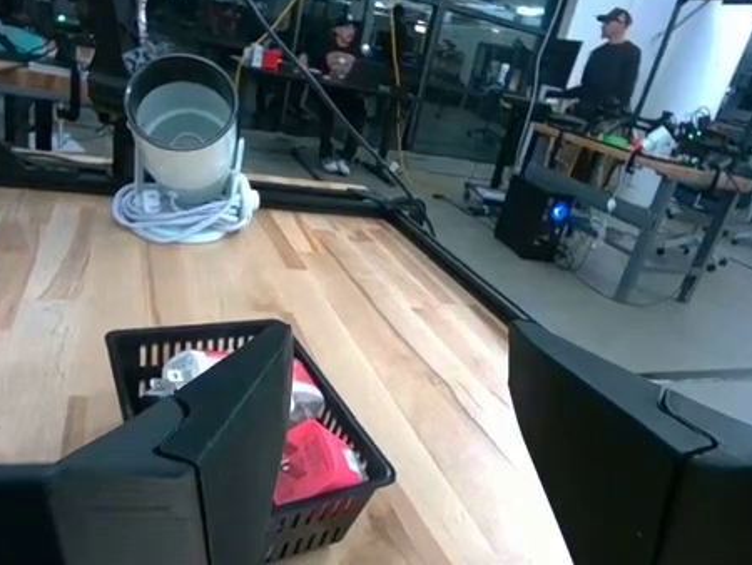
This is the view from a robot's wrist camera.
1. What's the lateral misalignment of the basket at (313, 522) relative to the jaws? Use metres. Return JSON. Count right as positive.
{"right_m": -0.033}
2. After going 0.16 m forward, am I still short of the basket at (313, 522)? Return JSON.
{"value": false}
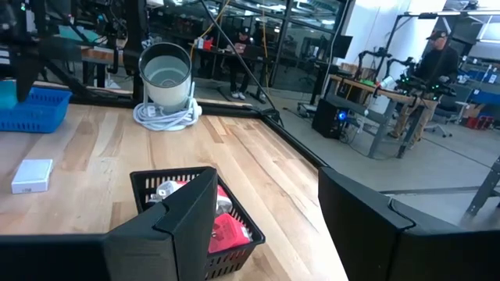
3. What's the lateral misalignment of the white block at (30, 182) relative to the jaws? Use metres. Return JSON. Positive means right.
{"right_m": -0.291}
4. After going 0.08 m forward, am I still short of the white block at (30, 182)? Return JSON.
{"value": true}
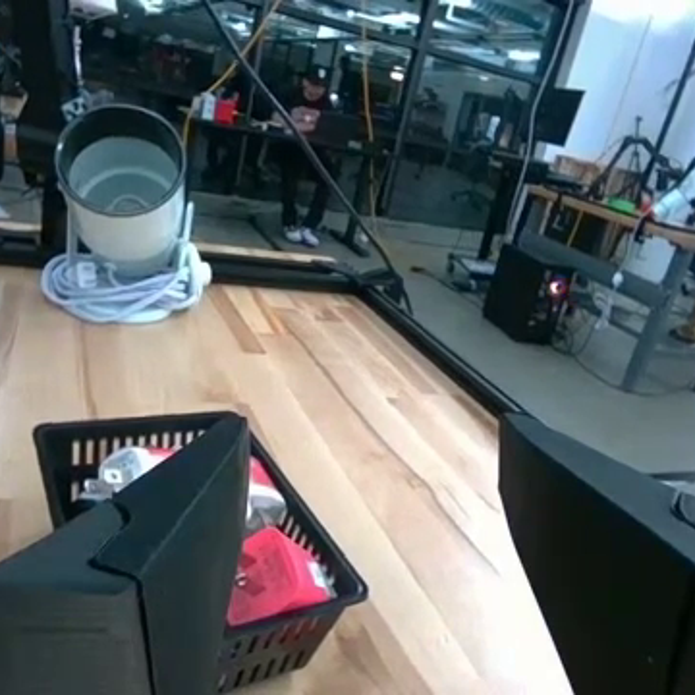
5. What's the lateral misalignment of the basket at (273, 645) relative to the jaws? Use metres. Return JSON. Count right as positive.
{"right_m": -0.033}
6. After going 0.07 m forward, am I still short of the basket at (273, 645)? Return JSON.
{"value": true}
